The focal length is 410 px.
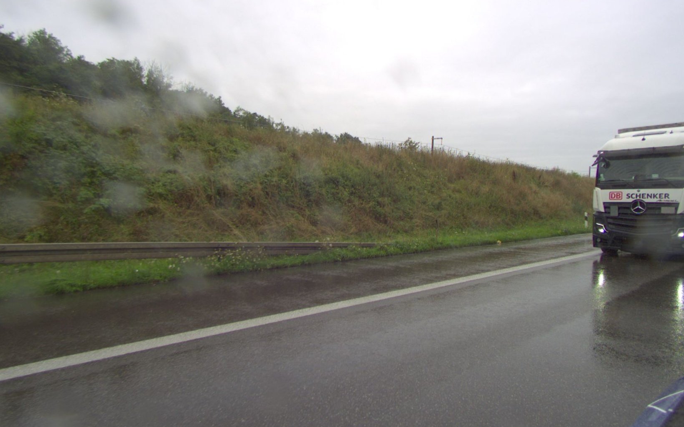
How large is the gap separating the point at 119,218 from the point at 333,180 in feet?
29.8

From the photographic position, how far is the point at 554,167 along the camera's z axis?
42466 mm

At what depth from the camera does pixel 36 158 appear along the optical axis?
11.1 metres

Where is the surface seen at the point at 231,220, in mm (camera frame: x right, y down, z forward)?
(-3529, 223, 13126)

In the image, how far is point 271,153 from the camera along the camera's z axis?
57.2 ft

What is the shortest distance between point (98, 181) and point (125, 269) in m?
4.70

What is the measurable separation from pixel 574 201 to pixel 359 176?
73.8 ft

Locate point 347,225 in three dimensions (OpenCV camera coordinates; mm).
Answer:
(215, 438, 16197)

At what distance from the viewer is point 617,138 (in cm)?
1277

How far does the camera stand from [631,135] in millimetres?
12710

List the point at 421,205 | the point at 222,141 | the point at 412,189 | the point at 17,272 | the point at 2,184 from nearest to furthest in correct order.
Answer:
the point at 17,272
the point at 2,184
the point at 222,141
the point at 421,205
the point at 412,189

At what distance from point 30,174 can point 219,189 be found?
522cm

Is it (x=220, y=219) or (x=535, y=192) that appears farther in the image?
(x=535, y=192)

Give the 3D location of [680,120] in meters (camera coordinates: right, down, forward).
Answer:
(10.75, -2.84, 13.49)

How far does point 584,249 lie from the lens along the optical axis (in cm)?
1372

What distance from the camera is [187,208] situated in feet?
42.4

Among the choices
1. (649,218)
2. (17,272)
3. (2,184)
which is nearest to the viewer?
(17,272)

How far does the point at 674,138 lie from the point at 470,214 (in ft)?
35.4

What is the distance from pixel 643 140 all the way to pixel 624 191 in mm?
1505

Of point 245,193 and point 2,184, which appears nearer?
point 2,184

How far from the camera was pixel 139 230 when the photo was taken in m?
11.0

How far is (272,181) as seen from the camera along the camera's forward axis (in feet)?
49.3

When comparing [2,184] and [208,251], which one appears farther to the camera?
[2,184]
